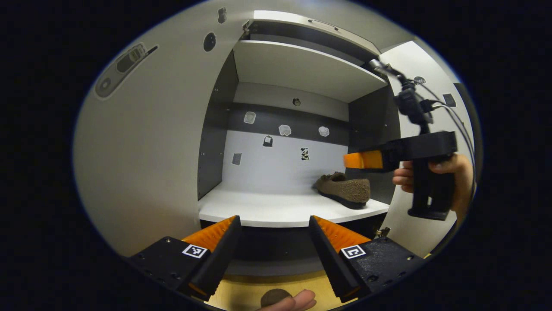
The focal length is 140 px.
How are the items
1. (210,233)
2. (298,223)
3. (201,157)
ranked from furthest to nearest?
(201,157) → (298,223) → (210,233)

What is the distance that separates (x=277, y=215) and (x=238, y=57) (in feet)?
1.592

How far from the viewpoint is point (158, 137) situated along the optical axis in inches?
3.62

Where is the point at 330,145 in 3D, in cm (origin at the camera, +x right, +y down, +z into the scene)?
(22.3, -5.8, 52.4)

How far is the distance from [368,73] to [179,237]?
609 millimetres

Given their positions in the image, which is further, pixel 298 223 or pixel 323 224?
pixel 298 223

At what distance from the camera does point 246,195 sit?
0.363 m

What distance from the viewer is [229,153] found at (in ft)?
1.531

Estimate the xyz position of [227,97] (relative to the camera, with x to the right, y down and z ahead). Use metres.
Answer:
(-0.146, -0.209, 0.361)

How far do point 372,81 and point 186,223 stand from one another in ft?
2.065

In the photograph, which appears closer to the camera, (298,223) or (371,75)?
(298,223)

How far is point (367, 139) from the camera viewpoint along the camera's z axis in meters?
0.422

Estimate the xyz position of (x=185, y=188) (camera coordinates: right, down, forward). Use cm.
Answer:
(-12.3, 4.7, 15.4)

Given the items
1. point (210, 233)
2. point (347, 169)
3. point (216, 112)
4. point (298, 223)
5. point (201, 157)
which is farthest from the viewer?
point (347, 169)

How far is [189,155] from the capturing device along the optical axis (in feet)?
0.533

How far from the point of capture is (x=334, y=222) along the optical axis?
0.765 feet

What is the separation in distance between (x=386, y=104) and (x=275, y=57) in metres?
0.388

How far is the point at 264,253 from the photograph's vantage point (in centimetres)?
30.3

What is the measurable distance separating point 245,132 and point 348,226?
1.820 feet

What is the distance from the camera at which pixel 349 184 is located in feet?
0.992

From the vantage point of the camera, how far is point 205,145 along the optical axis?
0.268 m

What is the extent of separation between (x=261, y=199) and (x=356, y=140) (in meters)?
0.439

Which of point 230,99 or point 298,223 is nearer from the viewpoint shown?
point 298,223
